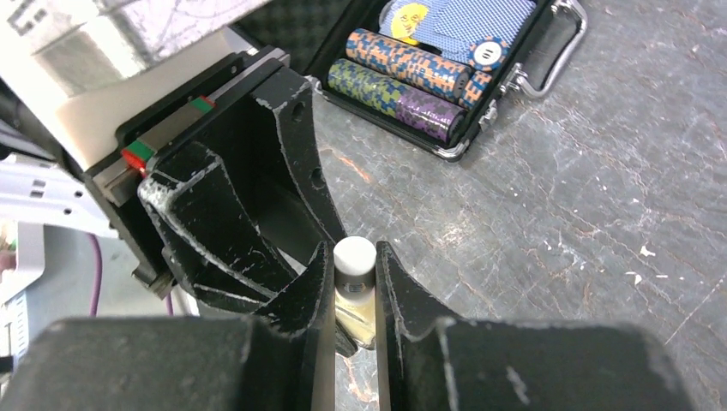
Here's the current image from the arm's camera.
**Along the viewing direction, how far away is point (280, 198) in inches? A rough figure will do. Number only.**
6

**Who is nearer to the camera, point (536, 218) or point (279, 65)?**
point (279, 65)

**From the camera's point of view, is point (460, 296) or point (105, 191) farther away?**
point (460, 296)

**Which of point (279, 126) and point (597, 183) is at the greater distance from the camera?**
point (597, 183)

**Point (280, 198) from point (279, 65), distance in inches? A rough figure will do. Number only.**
2

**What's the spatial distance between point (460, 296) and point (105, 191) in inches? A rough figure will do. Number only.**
13

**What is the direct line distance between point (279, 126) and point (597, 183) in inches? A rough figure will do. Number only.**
13

